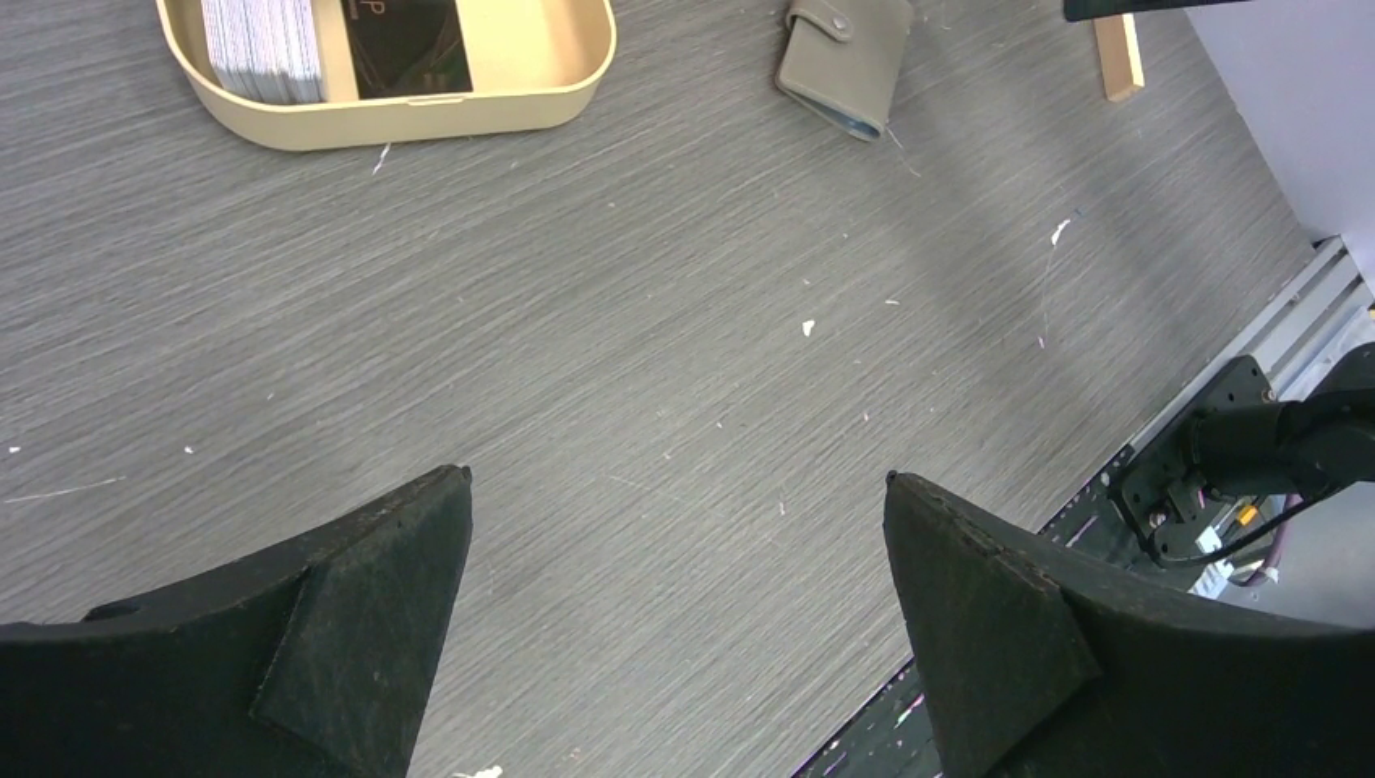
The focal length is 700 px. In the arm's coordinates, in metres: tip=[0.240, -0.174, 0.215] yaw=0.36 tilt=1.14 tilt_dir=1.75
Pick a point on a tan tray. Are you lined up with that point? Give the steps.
Tan tray: pixel (542, 41)
Going straight down, the gripper lands at: (528, 521)
Offset right in the image ≈ -0.009 m
Offset up in the image ≈ 0.244 m
Image right, in the arm's axes = (cos(yaw), sin(yaw)) = (cos(0.36), sin(0.36)) = (0.936, 0.352)
Image up, in the arm's axes = (-sin(yaw), cos(yaw)) = (-0.352, 0.936)
Move = offset right × image right + offset up × image up = -0.009 × (0.936, 0.352) + 0.244 × (-0.352, 0.936) = (-0.094, 0.225) m
New position = tip + move = (0.240, -0.174) + (-0.094, 0.225) = (0.146, 0.051) m
Distance to move = √((-0.094)² + 0.225²) = 0.244 m
Lined up (within 0.02 m)? 0.244 ≥ 0.02, so no
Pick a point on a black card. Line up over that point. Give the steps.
Black card: pixel (407, 49)
Going straight down, the gripper lands at: (528, 521)
Offset right in the image ≈ -0.071 m
Offset up in the image ≈ 0.216 m
Image right, in the arm's axes = (cos(yaw), sin(yaw)) = (cos(0.36), sin(0.36)) = (0.936, 0.352)
Image up, in the arm's axes = (-sin(yaw), cos(yaw)) = (-0.352, 0.936)
Move = offset right × image right + offset up × image up = -0.071 × (0.936, 0.352) + 0.216 × (-0.352, 0.936) = (-0.142, 0.177) m
New position = tip + move = (0.240, -0.174) + (-0.142, 0.177) = (0.098, 0.003) m
Distance to move = √((-0.142)² + 0.177²) = 0.227 m
Already lined up (within 0.02 m)? 0.227 ≥ 0.02, so no
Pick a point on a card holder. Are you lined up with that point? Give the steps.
Card holder: pixel (847, 39)
Going straight down, the gripper lands at: (528, 521)
Offset right in the image ≈ 0.175 m
Offset up in the image ≈ 0.294 m
Image right, in the arm's axes = (cos(yaw), sin(yaw)) = (cos(0.36), sin(0.36)) = (0.936, 0.352)
Image up, in the arm's axes = (-sin(yaw), cos(yaw)) = (-0.352, 0.936)
Move = offset right × image right + offset up × image up = 0.175 × (0.936, 0.352) + 0.294 × (-0.352, 0.936) = (0.060, 0.337) m
New position = tip + move = (0.240, -0.174) + (0.060, 0.337) = (0.300, 0.163) m
Distance to move = √(0.060² + 0.337²) = 0.342 m
Lined up (within 0.02 m)? 0.342 ≥ 0.02, so no
